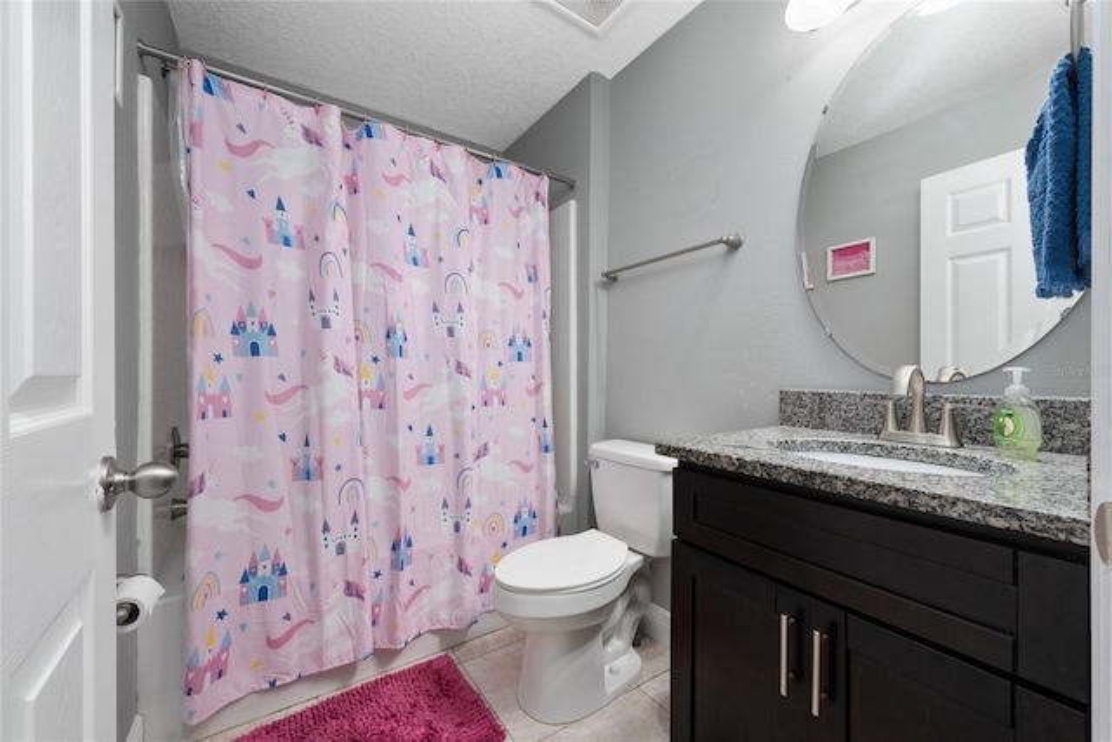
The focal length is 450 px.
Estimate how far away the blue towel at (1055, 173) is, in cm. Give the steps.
Endpoints: (1062, 56), (1059, 298)
Actual span ~ 38.2 cm
Apparent span = sqrt((1062 - 1059)**2 + (298 - 56)**2) = 242 px
Distance from the camera = focal length * actual span / apparent span = 450 * 38.2 / 242 = 71.0 cm
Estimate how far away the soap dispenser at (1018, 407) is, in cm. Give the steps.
Endpoints: (1019, 366), (1019, 459)
Actual span ~ 18.2 cm
Apparent span = 459 - 366 = 93 px
Distance from the camera = focal length * actual span / apparent span = 450 * 18.2 / 93 = 88.1 cm
